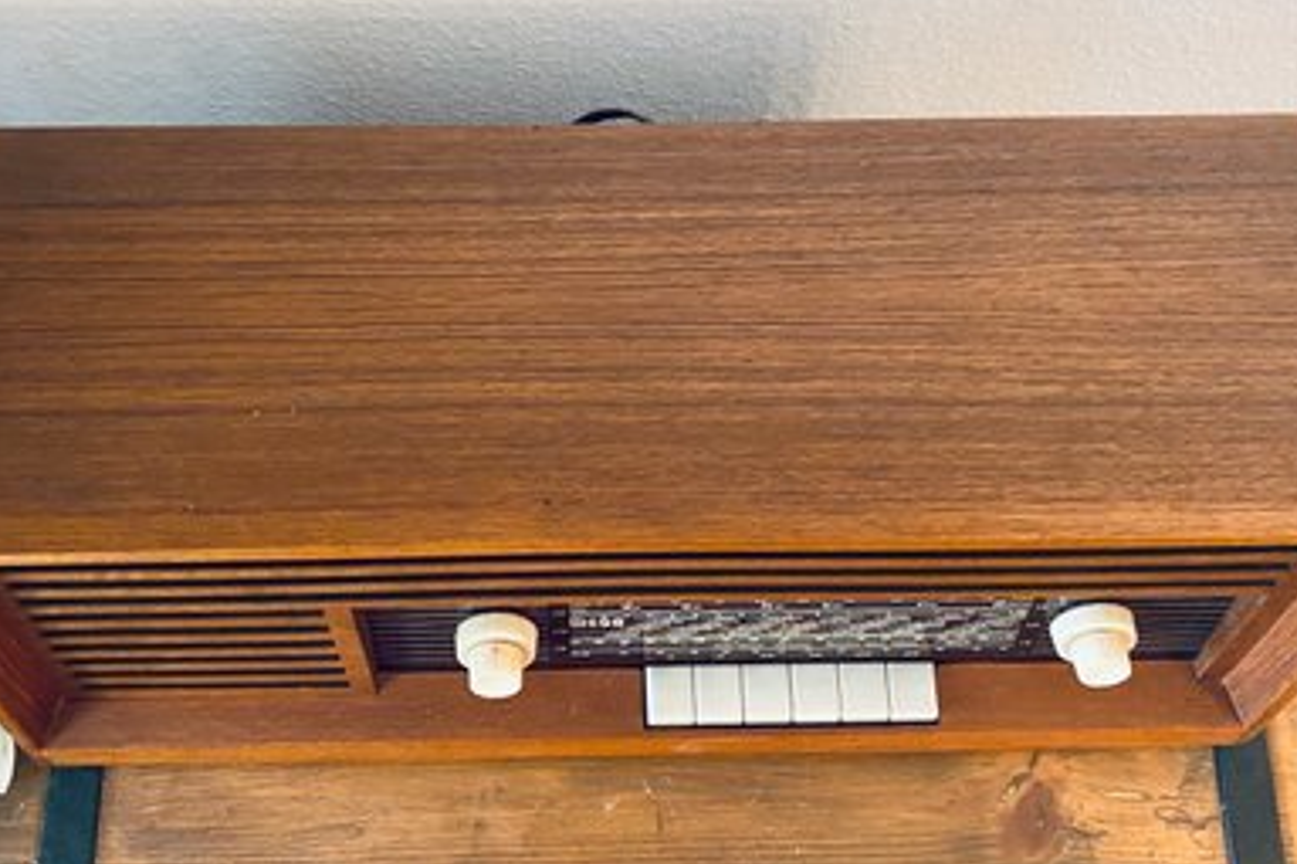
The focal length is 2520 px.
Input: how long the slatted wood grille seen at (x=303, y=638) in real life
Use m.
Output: Estimated 0.471 m.
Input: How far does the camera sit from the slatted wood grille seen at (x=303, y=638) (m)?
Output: 0.980 m, roughly.
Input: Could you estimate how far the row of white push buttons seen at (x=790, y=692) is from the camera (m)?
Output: Approximately 1.017 m.
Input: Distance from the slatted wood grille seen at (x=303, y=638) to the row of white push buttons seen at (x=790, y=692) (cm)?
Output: It comes to 19.8 cm.
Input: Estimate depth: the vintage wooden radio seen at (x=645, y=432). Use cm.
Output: Somewhere near 91.9 cm.
